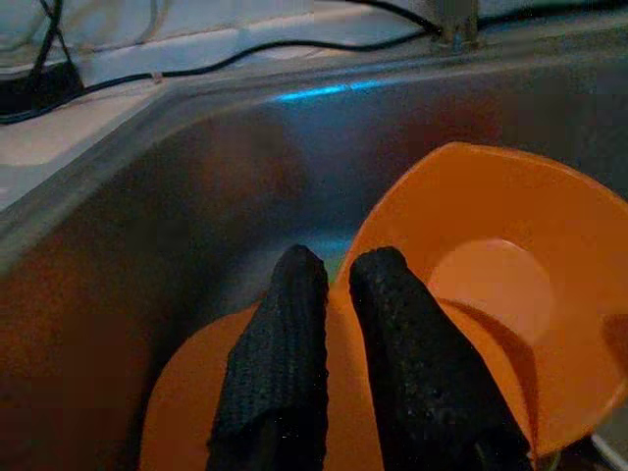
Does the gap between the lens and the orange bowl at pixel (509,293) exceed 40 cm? No
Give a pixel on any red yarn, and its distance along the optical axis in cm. No red yarn in view
